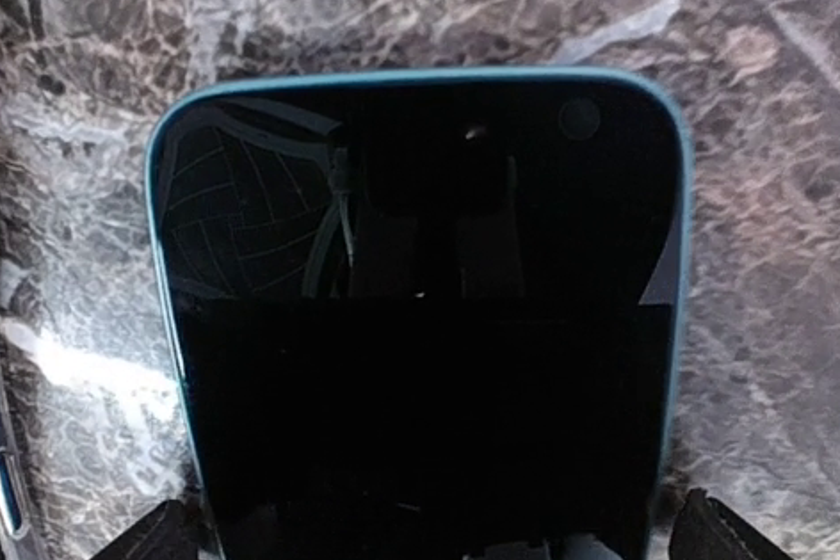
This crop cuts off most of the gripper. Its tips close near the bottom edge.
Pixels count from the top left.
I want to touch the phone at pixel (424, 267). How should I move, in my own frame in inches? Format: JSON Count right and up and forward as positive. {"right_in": -0.1, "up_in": 1.9, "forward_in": 0.4}
